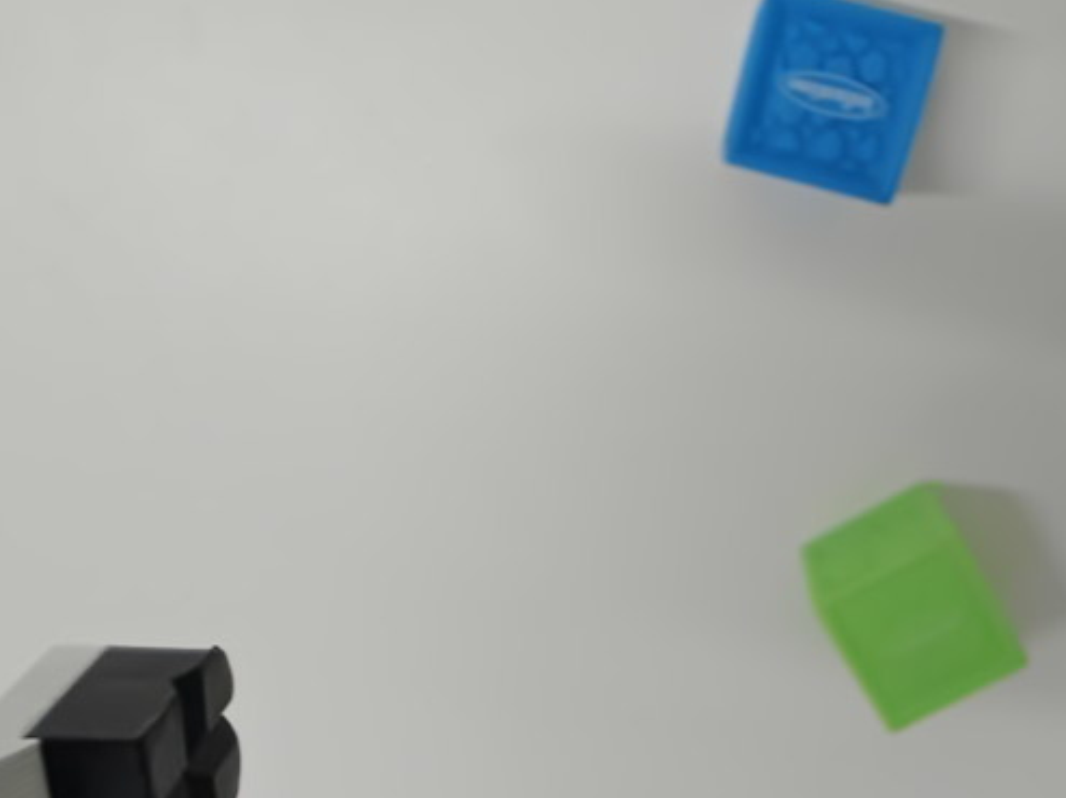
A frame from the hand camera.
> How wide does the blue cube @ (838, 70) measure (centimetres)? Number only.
5.5
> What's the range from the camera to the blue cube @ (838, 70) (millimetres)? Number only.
327
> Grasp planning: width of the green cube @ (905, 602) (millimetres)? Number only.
53
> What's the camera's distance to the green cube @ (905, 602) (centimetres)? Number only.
36.4
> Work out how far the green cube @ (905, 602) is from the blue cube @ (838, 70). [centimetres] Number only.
17.3
